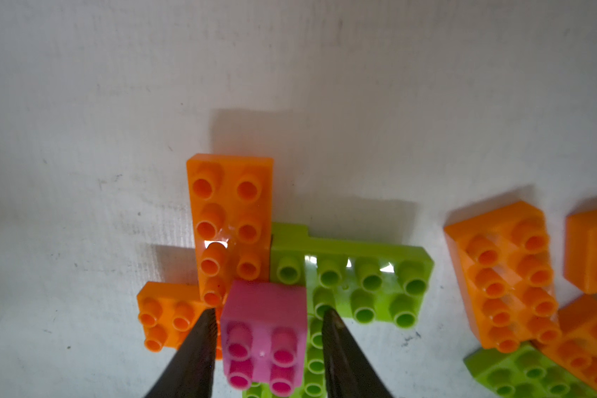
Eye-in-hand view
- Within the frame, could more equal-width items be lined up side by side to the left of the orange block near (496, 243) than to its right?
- yes
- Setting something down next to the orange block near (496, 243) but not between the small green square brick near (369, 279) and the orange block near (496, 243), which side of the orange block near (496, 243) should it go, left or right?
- right
